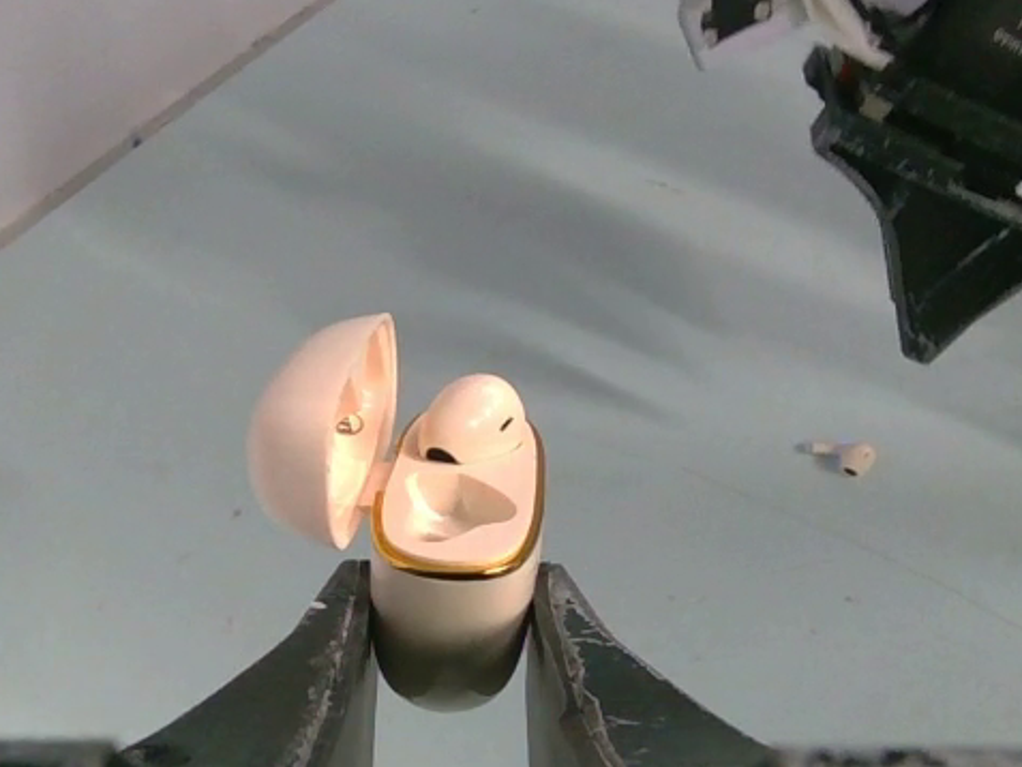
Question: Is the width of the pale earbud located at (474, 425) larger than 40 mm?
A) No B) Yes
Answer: A)

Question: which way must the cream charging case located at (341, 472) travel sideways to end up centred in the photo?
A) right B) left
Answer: A)

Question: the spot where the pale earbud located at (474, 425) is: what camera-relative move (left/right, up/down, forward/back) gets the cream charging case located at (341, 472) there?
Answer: 17 mm to the right, 7 mm up, 21 mm forward

